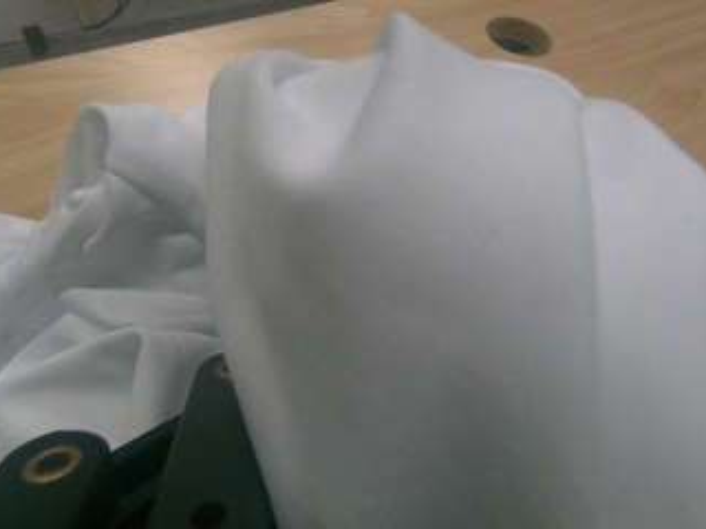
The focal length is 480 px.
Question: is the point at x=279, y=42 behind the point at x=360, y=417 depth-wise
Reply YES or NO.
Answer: YES

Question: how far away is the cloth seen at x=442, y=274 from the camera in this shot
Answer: 56 millimetres

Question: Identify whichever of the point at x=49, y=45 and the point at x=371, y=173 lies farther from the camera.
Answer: the point at x=49, y=45

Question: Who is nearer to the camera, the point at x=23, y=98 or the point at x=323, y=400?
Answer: the point at x=323, y=400

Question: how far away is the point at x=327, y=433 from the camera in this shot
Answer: 62 millimetres

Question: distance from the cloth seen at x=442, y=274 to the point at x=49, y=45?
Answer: 1565 millimetres

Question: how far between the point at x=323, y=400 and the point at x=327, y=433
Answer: 4 millimetres

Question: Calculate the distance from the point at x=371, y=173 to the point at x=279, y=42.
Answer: 287 millimetres

